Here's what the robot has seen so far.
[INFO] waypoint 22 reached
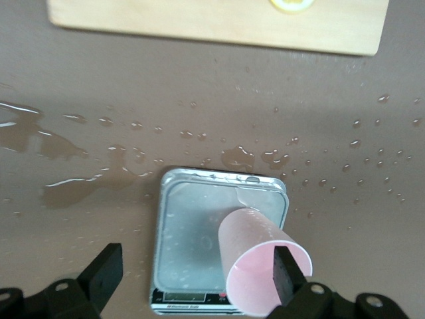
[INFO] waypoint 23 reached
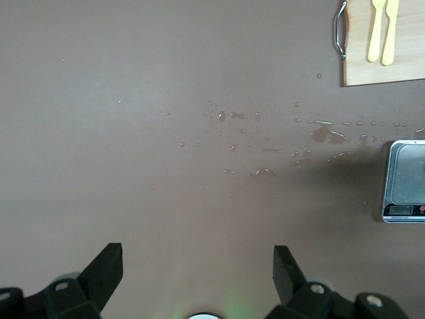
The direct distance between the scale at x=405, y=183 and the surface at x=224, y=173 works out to 41.9 cm.
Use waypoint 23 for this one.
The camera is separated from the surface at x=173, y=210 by 65.5 cm.
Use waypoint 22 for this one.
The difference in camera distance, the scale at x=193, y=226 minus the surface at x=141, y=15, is 4.4 cm.
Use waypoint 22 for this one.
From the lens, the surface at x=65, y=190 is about 29.3 cm away.
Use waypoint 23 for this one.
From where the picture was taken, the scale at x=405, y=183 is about 58.7 cm away.
